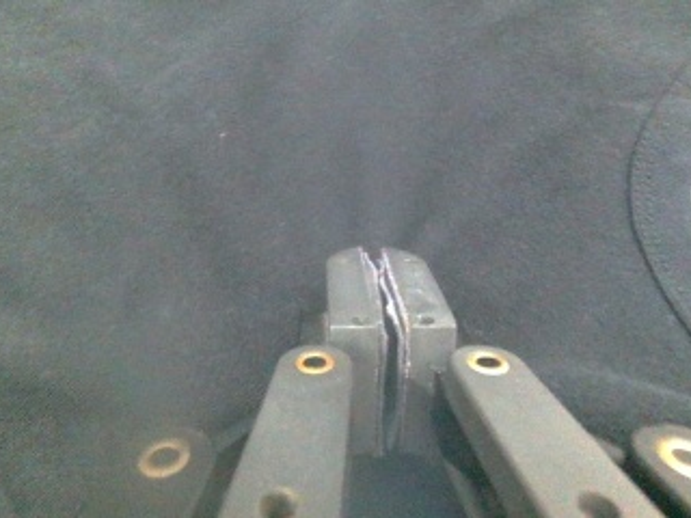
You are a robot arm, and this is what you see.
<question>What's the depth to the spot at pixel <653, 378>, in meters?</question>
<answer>about 0.106 m</answer>
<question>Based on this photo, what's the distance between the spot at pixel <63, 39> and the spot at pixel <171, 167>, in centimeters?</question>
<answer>about 8.0 cm</answer>
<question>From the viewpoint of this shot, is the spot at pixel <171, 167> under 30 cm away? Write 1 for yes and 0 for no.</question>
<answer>1</answer>
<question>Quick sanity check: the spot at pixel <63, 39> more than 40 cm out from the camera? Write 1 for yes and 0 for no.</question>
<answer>0</answer>
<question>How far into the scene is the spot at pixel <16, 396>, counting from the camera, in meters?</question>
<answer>about 0.121 m</answer>
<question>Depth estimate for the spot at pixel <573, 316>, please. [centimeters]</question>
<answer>about 12.2 cm</answer>
